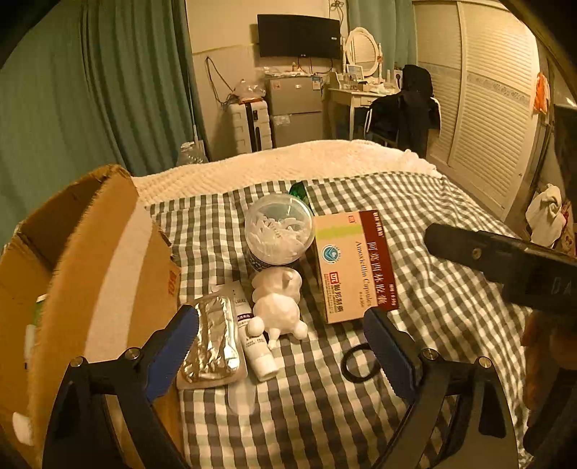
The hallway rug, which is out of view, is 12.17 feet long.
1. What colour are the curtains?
Green
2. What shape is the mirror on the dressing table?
Oval
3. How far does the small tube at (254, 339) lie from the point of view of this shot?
18.0 cm
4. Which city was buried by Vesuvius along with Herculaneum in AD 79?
Pompeii was buried along with Herculaneum in AD 79.
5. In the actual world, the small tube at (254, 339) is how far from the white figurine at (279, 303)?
4.0 cm
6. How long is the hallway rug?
The hallway rug is 12.17 feet long.
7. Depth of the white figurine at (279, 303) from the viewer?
19.3 cm
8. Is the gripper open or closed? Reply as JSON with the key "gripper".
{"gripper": "open"}
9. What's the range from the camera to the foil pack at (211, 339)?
18.0 cm
